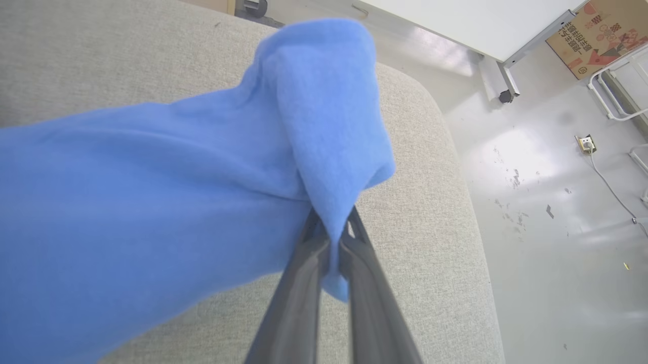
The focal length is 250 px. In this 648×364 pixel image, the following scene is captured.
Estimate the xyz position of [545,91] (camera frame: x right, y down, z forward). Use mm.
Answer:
(1223, -497, 1343)

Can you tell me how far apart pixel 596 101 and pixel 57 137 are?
2480 mm

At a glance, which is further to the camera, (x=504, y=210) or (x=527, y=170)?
(x=527, y=170)

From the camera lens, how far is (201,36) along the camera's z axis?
22.9 cm

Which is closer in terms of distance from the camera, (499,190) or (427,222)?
(427,222)

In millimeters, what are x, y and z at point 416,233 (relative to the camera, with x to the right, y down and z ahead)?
(92, 53, 251)

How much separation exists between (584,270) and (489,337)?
984 millimetres

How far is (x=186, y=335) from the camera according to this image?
142 millimetres

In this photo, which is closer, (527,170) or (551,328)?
(551,328)

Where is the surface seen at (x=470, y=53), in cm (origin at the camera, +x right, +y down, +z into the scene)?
(71.3, -62.3, 120.2)

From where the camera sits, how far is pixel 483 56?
4.043ft

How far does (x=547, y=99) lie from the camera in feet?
4.31

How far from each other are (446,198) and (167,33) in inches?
12.97

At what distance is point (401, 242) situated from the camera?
23.8cm

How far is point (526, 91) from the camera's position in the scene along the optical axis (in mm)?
1263

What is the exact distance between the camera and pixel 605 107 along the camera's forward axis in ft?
5.16

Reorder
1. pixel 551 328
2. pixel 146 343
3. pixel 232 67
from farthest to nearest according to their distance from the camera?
1. pixel 551 328
2. pixel 232 67
3. pixel 146 343

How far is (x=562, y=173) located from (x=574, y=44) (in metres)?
1.22

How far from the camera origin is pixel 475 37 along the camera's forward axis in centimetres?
102.1

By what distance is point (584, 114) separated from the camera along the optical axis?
1.43m

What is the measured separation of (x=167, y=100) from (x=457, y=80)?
3.896ft

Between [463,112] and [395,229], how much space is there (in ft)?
3.13

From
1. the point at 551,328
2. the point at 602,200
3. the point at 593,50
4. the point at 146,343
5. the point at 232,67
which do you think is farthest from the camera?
the point at 593,50
